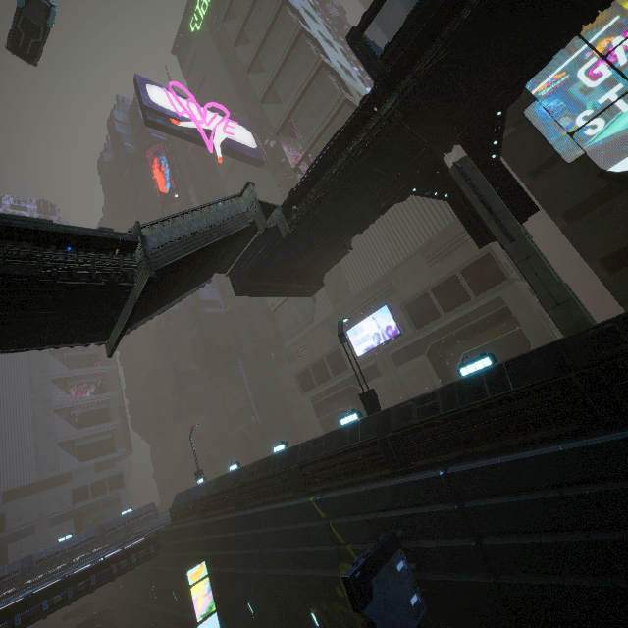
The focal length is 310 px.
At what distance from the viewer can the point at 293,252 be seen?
16.9 metres

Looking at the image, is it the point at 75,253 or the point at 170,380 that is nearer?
the point at 75,253

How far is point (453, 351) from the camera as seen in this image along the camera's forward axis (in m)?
23.9

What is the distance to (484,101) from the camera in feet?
38.4

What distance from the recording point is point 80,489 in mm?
54906

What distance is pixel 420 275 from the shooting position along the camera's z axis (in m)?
25.6

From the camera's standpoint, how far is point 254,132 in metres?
40.9

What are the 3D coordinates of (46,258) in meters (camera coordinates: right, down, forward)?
(-6.63, -1.38, 7.79)

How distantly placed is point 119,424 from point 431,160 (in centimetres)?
7524

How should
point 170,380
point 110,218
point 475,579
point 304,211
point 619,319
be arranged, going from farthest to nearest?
point 110,218 > point 170,380 > point 304,211 > point 475,579 > point 619,319

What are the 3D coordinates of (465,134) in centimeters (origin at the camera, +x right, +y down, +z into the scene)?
(585, -692, 1212)

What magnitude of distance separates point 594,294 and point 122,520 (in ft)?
236

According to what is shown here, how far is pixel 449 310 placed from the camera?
24.2 meters

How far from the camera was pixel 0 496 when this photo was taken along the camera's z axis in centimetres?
4869

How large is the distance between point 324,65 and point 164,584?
168 feet

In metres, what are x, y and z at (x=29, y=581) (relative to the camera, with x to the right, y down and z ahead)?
(-27.48, 25.87, 30.38)

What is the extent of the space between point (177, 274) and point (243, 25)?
48.4 meters

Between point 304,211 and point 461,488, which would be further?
point 304,211

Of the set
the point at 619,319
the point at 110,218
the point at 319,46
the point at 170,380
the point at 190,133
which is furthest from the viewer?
the point at 110,218

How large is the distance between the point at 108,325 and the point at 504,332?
22805 millimetres

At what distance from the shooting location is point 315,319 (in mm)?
34156

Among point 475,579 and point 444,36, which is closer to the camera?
point 475,579

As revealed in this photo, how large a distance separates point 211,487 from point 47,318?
55.7 feet
